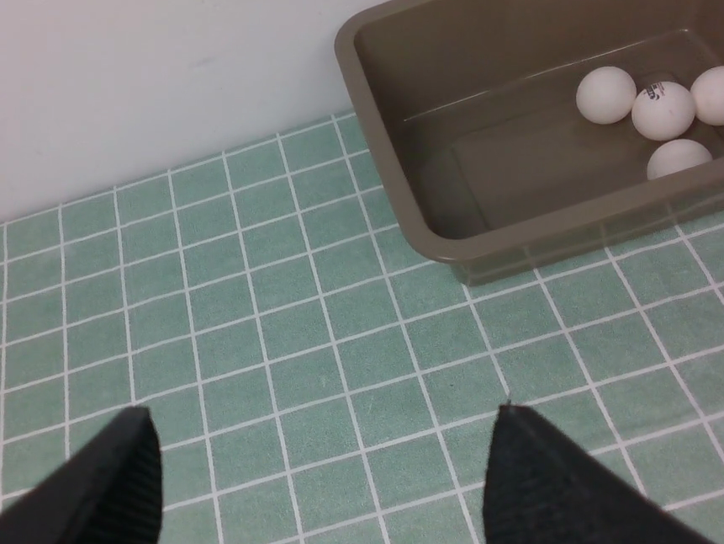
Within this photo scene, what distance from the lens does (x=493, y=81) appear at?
0.605 m

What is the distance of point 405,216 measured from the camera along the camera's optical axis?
0.459 metres

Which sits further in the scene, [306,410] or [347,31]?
[347,31]

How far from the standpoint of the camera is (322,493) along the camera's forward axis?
46.6 cm

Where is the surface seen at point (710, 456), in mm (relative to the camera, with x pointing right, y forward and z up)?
(196, 446, -104)

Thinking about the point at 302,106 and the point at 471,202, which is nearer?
the point at 471,202

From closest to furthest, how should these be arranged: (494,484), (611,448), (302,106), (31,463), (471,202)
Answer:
(494,484) → (611,448) → (31,463) → (471,202) → (302,106)

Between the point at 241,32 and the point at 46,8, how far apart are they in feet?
0.433

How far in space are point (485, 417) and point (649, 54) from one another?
330 mm

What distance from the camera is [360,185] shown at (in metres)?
0.594

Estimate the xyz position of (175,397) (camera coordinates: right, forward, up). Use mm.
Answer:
(-129, 517, -87)

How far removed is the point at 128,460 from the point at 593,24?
0.571m

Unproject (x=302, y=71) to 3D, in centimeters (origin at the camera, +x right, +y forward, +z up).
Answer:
(-4.6, 58.7, 15.6)

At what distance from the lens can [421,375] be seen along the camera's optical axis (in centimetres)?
49.9

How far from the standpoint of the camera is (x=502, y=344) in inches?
19.78

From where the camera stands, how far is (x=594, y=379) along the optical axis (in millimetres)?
480

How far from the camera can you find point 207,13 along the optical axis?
0.519 m

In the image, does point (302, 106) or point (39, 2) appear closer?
point (39, 2)

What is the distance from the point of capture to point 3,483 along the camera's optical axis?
0.500 meters

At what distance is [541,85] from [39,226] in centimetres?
42.6

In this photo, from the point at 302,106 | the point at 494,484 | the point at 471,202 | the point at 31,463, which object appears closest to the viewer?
the point at 494,484

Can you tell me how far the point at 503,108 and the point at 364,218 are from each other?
0.144m

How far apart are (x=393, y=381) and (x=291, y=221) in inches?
6.28
